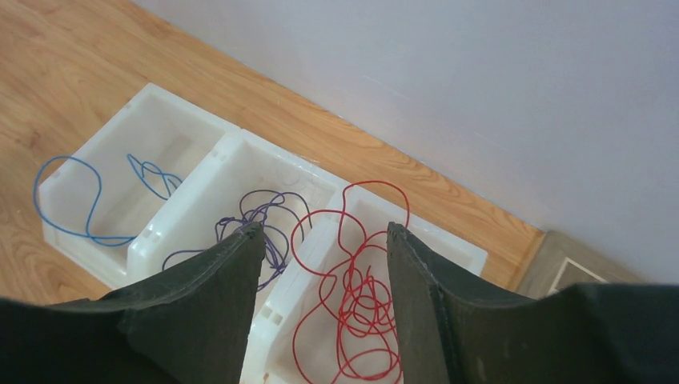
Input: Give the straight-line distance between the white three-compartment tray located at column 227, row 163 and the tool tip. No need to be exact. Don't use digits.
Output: nineteen centimetres
